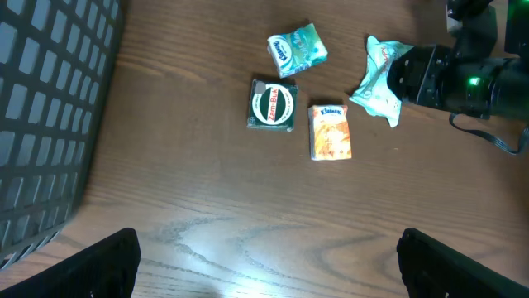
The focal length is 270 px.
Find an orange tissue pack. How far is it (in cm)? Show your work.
Position in the image: (331, 132)
Edge pixels: (329, 105), (331, 160)
Apparent span = sqrt((331 - 329)^2 + (160 - 105)^2) = 55 px
True span: about 7.4 cm
Distance = focal length * true span / apparent span = 270 * 7.4 / 55 = 36.3 cm
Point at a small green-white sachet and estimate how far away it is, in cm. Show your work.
Position in the image: (380, 80)
Edge pixels: (373, 116), (388, 41)
Apparent span = sqrt((388 - 373)^2 + (116 - 41)^2) = 76 px
True span: about 11.3 cm
Distance = focal length * true span / apparent span = 270 * 11.3 / 76 = 40.1 cm
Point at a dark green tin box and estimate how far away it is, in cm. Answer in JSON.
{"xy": [273, 105], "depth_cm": 36.1}
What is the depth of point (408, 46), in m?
0.395
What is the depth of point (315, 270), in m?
0.375
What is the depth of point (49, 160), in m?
0.254
